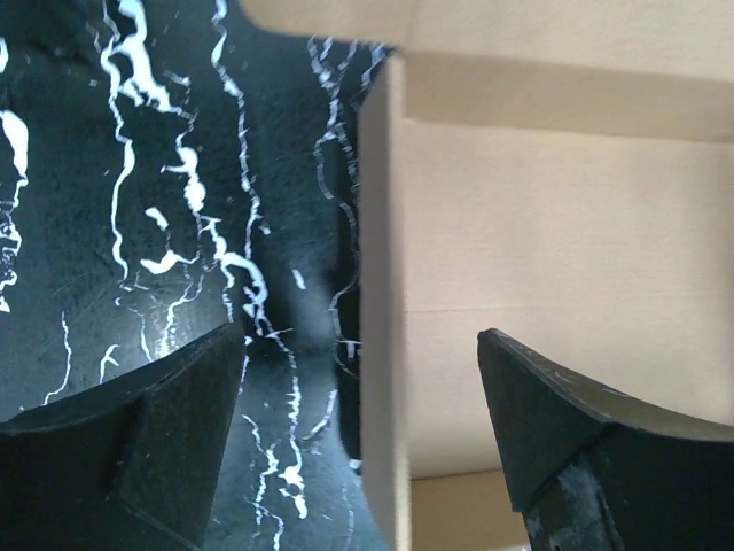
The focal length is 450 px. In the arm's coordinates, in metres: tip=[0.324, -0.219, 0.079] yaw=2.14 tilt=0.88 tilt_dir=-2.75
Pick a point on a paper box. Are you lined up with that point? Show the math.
Paper box: at (546, 149)
Going straight down, the gripper lands at: (335, 318)
Offset right in the image ≈ 0.110 m
Offset up in the image ≈ 0.089 m
Image right, in the arm's axes = (cos(yaw), sin(yaw)) = (cos(2.14), sin(2.14)) = (-0.539, 0.842)
Image up, in the arm's axes = (-sin(yaw), cos(yaw)) = (-0.842, -0.539)
Move = offset right × image right + offset up × image up = 0.110 × (-0.539, 0.842) + 0.089 × (-0.842, -0.539) = (-0.134, 0.045) m
Target = tip + move = (0.324, -0.219) + (-0.134, 0.045) = (0.190, -0.174) m
Distance to move = √((-0.134)² + 0.045²) = 0.141 m
Lined up (within 0.02 m)? 0.141 ≥ 0.02, so no
